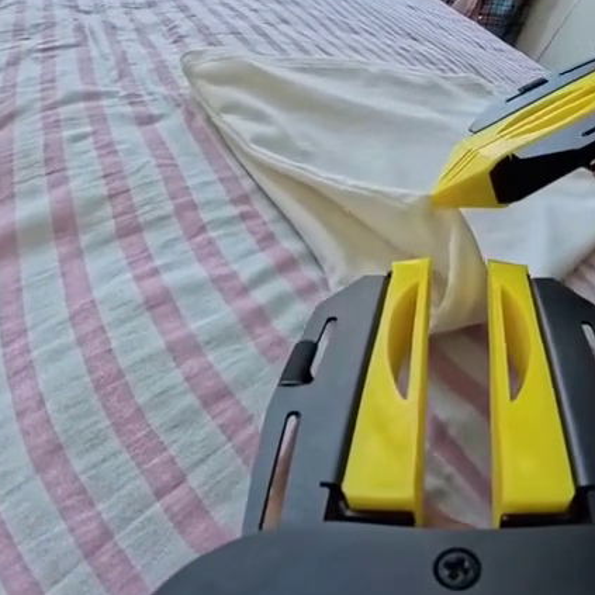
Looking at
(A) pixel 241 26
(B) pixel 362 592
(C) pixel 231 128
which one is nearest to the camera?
(B) pixel 362 592

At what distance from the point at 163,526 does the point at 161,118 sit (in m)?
0.356

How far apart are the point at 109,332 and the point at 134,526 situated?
110 millimetres

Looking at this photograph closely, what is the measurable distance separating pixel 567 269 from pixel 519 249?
63 mm

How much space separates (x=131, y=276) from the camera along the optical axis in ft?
0.874

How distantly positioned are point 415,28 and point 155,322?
43.22 inches

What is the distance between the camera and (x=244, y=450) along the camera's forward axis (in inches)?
8.25

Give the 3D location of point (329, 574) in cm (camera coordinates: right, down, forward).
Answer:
(0.2, 4.1, 5.3)

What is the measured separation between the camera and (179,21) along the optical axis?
54.9cm

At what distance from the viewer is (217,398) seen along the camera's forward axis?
0.225 metres

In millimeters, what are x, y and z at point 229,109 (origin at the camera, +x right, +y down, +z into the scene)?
(-78, -185, 383)

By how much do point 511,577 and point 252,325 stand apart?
0.740 feet

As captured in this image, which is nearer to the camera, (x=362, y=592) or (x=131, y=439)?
(x=362, y=592)

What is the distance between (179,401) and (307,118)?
1.037 feet

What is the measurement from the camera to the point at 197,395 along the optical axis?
0.224m

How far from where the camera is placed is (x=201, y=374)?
0.762ft

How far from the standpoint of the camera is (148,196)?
12.44 inches

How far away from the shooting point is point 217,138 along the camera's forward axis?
0.380 meters

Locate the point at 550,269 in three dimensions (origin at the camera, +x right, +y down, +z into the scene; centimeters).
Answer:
(25.2, -2.6, 34.1)

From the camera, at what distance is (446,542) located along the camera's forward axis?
2.01 inches

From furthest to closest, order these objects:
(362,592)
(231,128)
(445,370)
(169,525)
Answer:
(231,128)
(445,370)
(169,525)
(362,592)

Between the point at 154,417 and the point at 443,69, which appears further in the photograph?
the point at 443,69
